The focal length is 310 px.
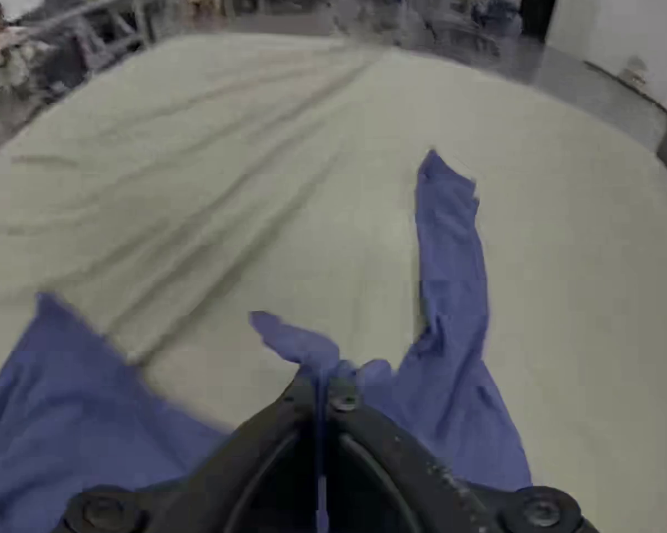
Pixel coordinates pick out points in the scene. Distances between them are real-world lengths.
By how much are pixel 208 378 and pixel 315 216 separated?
0.220 metres

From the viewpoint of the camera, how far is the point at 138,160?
1.413 ft

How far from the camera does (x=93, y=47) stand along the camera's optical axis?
90.7 cm

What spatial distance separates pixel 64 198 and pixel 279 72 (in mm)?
563

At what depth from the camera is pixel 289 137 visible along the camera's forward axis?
47.9 centimetres

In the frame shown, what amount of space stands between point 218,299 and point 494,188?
0.426 metres

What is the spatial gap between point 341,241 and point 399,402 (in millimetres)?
213

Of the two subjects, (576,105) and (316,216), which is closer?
(316,216)

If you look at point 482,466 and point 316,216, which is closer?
point 482,466

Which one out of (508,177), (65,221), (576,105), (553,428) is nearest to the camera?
(553,428)

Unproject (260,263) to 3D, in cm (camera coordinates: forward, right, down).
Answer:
(33.2, -7.9, -0.3)

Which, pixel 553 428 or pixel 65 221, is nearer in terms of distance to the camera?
pixel 553 428

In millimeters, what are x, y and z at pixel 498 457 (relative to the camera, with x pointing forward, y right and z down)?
(162, 106, 125)

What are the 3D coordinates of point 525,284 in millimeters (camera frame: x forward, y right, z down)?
(338, 234, 25)

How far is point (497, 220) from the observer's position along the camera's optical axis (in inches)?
15.73

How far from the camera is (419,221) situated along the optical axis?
382mm

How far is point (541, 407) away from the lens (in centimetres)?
25.1

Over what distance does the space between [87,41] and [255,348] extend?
156.8 centimetres

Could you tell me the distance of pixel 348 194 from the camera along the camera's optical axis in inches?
15.95

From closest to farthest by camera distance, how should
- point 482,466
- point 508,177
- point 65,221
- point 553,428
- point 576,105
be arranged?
point 482,466 → point 553,428 → point 65,221 → point 508,177 → point 576,105

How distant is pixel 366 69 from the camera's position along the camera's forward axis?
713mm

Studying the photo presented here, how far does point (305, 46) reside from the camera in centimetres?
83.1

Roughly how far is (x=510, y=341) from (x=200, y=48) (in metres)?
1.175
